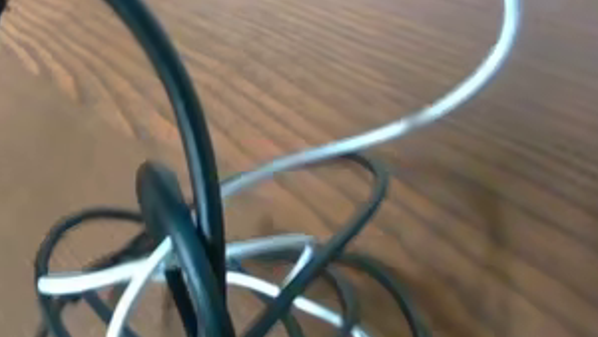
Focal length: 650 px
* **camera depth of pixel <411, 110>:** 32.0 centimetres
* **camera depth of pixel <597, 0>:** 33.0 centimetres
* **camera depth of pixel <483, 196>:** 27.7 centimetres
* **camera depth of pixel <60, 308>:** 30.4 centimetres
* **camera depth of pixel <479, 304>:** 24.8 centimetres
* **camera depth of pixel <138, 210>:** 33.3 centimetres
